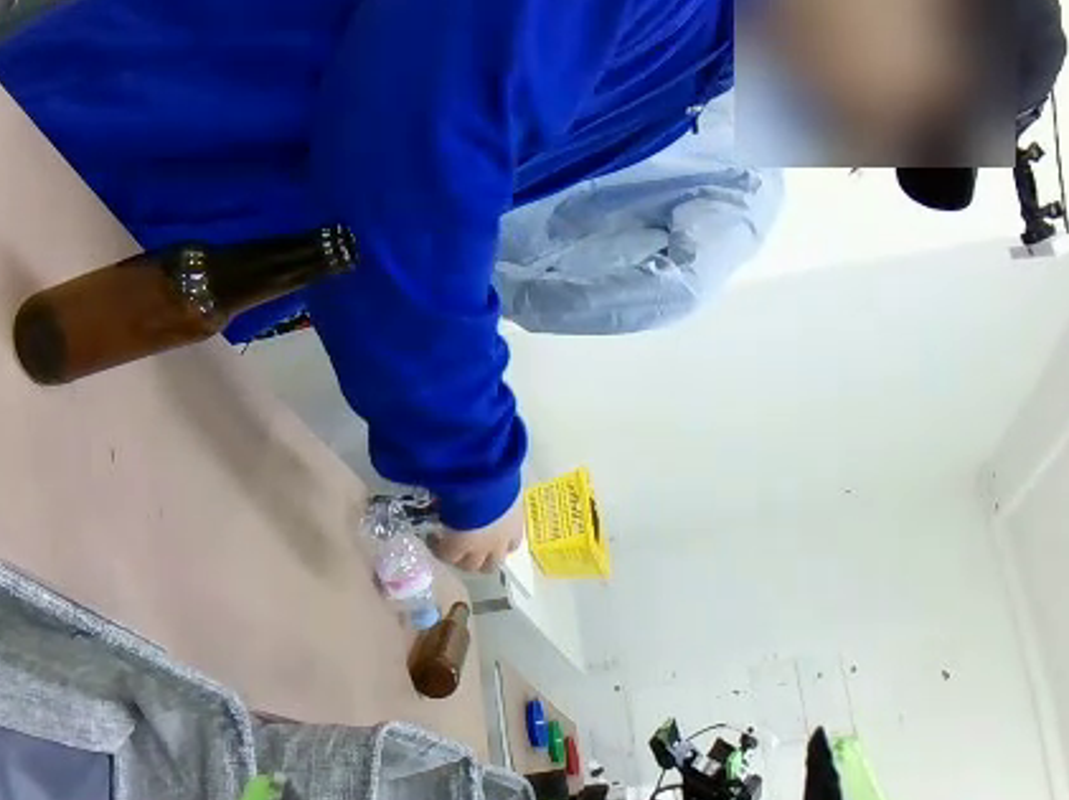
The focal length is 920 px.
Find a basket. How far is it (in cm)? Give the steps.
Location: (559, 506)
Opposite edges: (555, 481), (574, 578)
Apparent span = √((574 - 555)² + (578 - 481)²) = 99 px
Physical span ≈ 27.7 cm
Distance = focal length · physical span / apparent span = 920 · 27.7 / 99 = 257.4 cm
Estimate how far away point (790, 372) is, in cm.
279.4
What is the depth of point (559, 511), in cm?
245.9
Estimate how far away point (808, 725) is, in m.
3.650
